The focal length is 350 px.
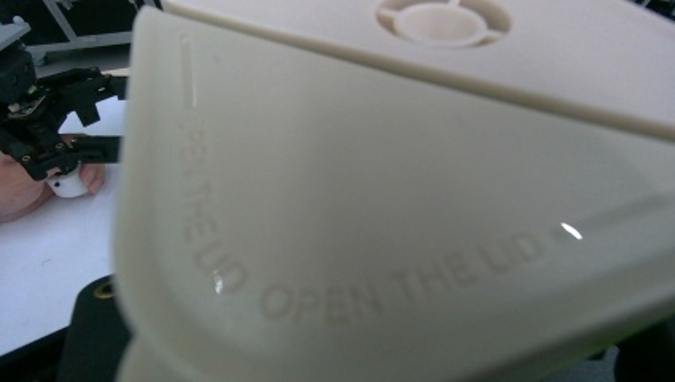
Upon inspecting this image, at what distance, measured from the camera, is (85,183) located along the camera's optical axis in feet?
1.160

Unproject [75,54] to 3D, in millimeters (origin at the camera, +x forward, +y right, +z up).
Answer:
(1643, -1250, 650)

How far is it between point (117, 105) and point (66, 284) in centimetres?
26.2

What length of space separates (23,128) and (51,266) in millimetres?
130

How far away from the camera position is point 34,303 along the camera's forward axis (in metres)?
0.301

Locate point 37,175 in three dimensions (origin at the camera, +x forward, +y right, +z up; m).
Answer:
(0.272, -0.238, 0.012)

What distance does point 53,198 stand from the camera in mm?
373

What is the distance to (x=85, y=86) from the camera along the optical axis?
12.86 inches

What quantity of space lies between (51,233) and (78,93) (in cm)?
14.3

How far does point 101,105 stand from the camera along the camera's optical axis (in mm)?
472

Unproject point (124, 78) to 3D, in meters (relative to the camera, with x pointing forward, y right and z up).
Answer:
(0.350, -0.216, 0.114)

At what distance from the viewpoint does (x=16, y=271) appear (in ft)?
1.051

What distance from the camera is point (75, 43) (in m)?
1.578

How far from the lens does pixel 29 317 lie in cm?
29.3

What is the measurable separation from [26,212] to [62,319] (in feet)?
0.467

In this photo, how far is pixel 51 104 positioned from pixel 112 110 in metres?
0.170

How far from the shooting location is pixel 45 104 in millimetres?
297

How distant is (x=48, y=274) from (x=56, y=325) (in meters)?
0.056
